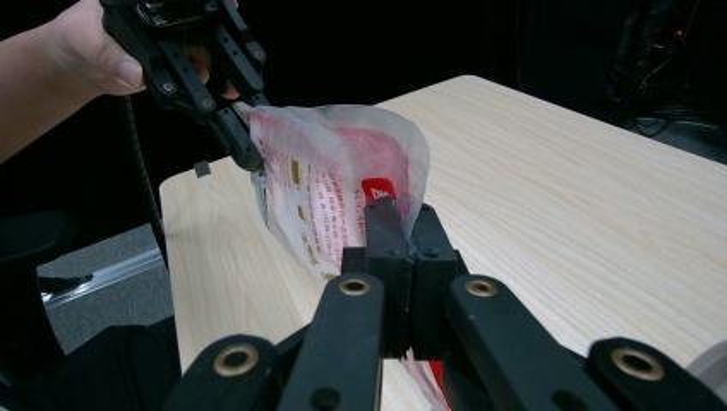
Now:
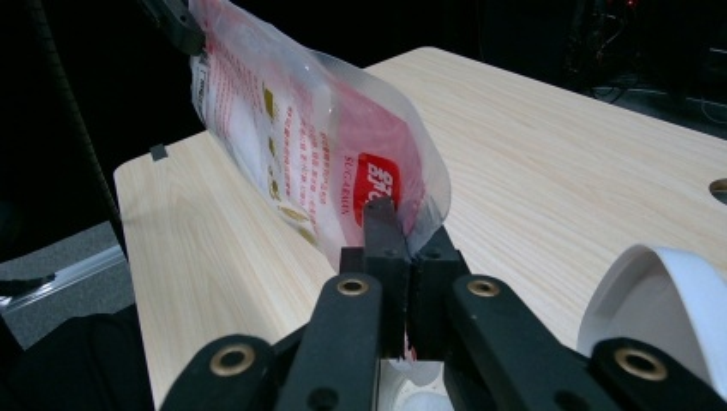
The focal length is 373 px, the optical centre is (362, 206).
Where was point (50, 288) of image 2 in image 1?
[87, 288]
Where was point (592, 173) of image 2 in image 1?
[645, 218]
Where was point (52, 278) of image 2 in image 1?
[90, 278]
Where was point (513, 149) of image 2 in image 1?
[559, 187]
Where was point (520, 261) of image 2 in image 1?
[567, 308]
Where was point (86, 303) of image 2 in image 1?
[118, 306]
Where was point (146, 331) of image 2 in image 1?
[183, 350]
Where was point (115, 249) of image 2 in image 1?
[149, 254]
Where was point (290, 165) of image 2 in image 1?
moved
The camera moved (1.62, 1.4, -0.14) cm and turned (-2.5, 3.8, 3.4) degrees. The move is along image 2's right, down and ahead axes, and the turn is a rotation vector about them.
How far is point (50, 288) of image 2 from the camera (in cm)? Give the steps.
Same point in image 1: (87, 288)
Lens distortion: small
With the camera's turn undone = (87, 288) rotated by (2.5, -3.8, -3.4) degrees = (55, 292)
Shift in x = 55 - 50 = 5 px, too small to triangulate
Depth ≈ 120.2 cm
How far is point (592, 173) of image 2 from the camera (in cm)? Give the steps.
Same point in image 1: (645, 218)
Lens distortion: small
With the camera's turn undone = (645, 218) rotated by (2.5, -3.8, -3.4) degrees = (608, 186)
Shift in x = 608 - 592 = 16 px
Pixels from centre = 608 - 362 = 246 px
Depth = (focal length · move right - pixels from centre · move ahead) / shift = (373 · 1.62 - 246 · (-0.14)) / 16 = (604.26 - (-34.44)) / 16 = 638.7 / 16 = 39.9 cm
